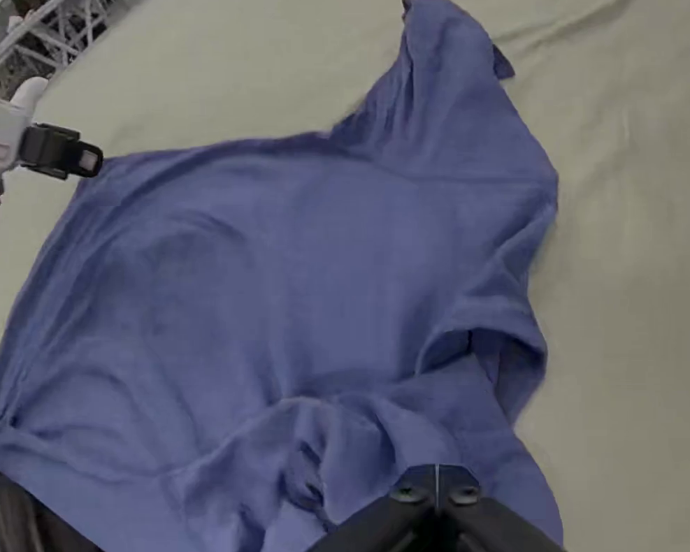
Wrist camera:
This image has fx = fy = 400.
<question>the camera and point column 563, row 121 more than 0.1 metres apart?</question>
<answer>Yep.</answer>
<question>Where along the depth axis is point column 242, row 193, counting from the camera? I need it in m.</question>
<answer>Around 0.312 metres.</answer>
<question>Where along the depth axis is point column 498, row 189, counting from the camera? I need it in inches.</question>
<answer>Around 9.4 inches.</answer>
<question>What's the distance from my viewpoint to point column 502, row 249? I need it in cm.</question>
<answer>Around 22.0 centimetres.</answer>
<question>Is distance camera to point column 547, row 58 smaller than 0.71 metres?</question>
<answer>Yep.</answer>
